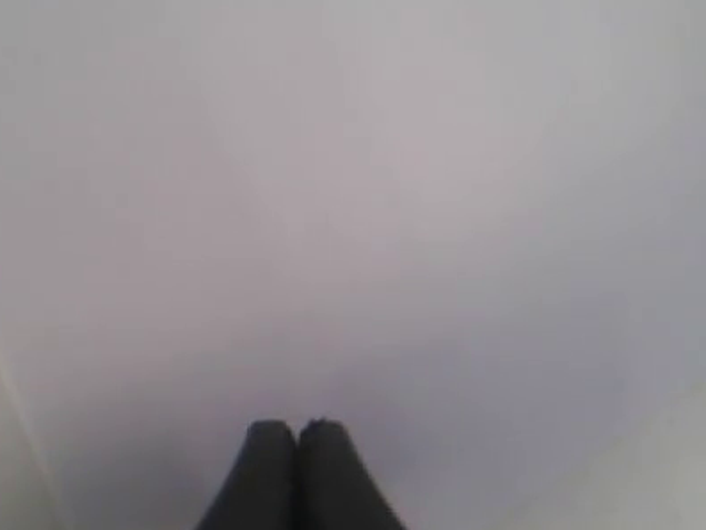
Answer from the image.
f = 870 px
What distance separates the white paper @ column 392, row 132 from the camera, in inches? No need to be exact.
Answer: About 6 inches
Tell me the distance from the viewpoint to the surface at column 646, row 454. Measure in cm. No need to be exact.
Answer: About 18 centimetres
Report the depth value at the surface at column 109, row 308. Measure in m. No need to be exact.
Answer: About 0.12 metres
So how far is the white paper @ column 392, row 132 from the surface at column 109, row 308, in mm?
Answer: About 57 millimetres
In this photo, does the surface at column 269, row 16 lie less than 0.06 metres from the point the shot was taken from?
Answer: No
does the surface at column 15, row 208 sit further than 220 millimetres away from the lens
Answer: No
